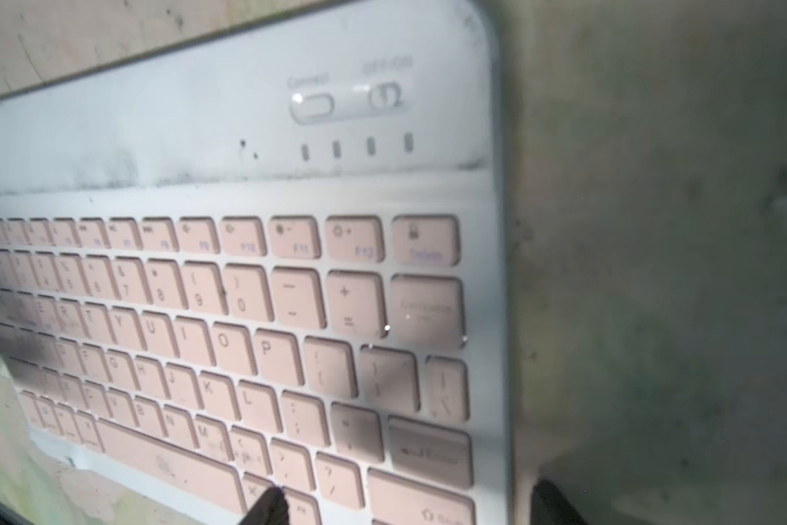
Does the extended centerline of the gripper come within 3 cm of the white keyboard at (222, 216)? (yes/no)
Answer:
no
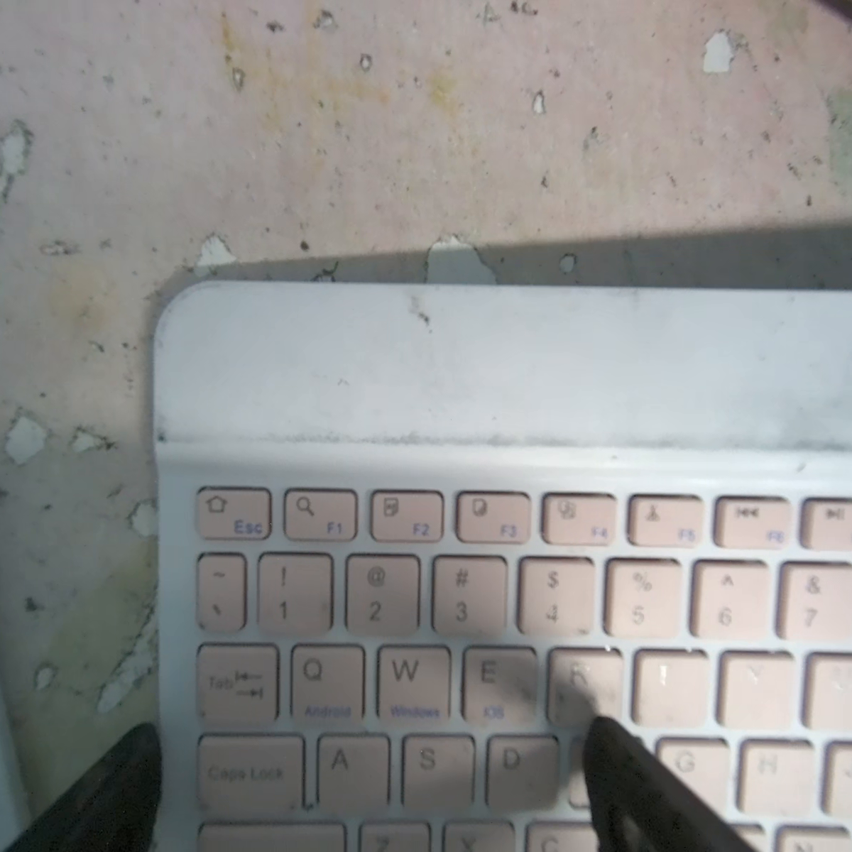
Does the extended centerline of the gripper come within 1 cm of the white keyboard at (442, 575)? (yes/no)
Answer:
no
